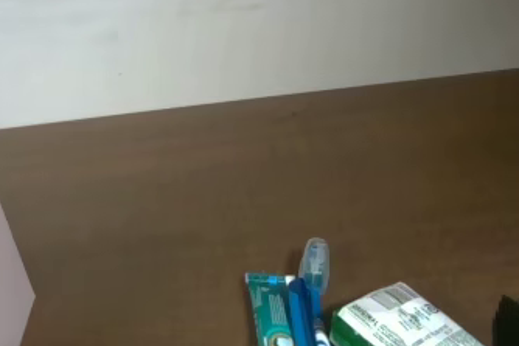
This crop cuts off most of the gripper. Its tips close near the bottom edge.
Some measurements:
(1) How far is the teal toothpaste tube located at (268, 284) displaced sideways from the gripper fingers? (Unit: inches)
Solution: right: 1.4 inches
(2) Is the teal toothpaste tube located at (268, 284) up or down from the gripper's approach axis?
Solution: down
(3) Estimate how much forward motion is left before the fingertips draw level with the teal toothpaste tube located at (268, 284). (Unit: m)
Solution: 0.192 metres
